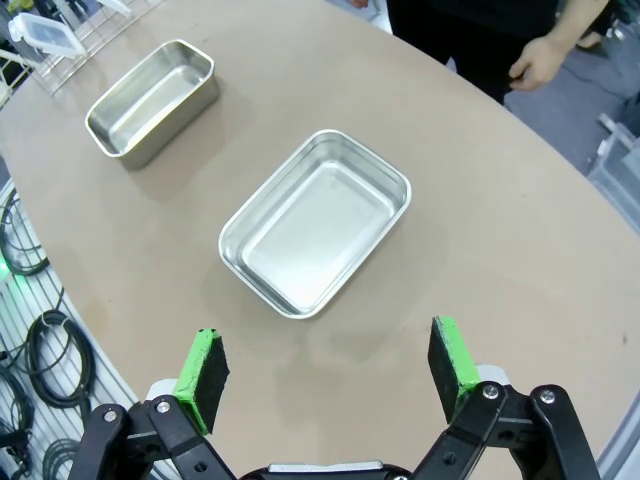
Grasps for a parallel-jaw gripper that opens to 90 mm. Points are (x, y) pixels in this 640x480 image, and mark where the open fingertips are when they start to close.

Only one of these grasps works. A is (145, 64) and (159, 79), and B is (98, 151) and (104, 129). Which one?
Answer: A

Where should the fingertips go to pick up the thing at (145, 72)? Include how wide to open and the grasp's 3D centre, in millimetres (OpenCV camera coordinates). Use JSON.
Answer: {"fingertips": [[188, 70], [209, 53]], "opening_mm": 41, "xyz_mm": [-175, -268, 458]}

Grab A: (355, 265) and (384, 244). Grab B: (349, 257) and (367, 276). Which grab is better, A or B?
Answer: B

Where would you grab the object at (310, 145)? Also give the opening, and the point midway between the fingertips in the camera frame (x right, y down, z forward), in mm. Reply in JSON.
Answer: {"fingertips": [[279, 159], [298, 197]], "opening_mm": 54, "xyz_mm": [-36, -78, 403]}

